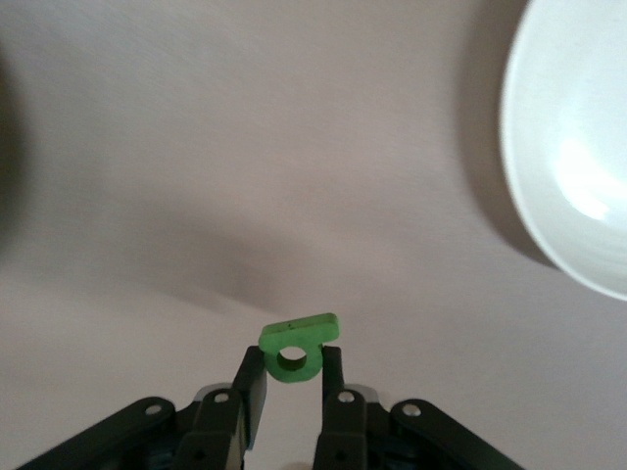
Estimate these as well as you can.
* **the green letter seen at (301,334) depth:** 15 cm
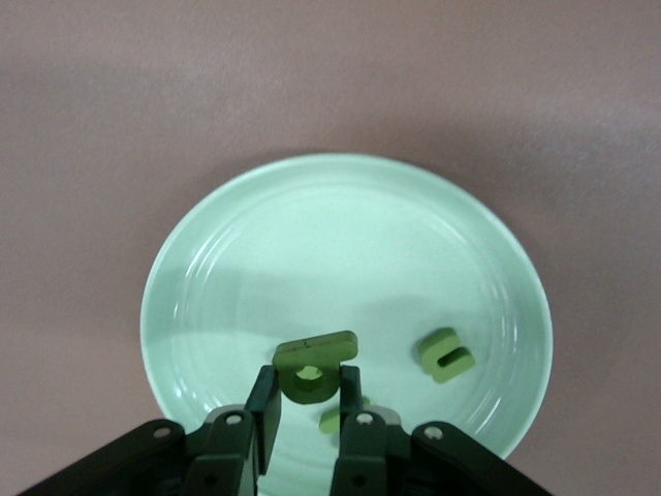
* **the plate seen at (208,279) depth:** 21 cm
